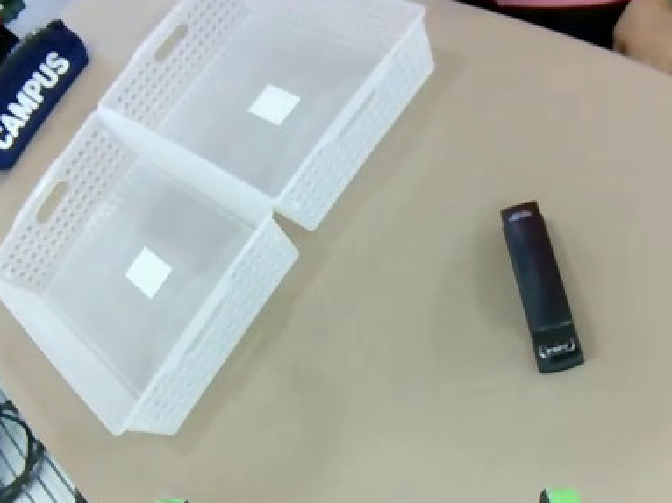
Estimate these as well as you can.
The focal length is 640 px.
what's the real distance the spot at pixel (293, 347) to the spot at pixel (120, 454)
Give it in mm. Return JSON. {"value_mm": 196}
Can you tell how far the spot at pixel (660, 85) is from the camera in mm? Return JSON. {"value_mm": 477}
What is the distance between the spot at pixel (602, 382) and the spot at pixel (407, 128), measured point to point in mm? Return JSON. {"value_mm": 276}
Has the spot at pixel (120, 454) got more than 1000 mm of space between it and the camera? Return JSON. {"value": false}
